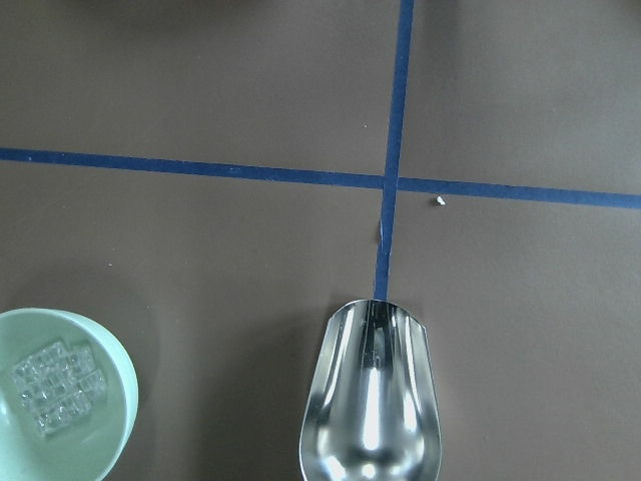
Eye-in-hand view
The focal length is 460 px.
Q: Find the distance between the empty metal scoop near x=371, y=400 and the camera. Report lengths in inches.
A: Roughly 13.3 in from the viewpoint.
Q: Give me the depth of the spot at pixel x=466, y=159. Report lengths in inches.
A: Looks like 13.8 in.
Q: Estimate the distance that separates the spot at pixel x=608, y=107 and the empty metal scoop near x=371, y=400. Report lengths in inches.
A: About 11.0 in.
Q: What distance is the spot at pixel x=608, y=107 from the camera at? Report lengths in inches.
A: Estimated at 13.5 in.
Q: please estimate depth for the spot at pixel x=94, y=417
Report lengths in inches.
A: I'd say 14.6 in.
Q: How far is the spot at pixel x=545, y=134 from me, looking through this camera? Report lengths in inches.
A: The spot at pixel x=545, y=134 sits about 13.7 in away.
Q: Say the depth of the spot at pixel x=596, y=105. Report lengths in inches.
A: That's 13.6 in.
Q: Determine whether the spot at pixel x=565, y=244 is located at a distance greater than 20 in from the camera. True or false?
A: False.
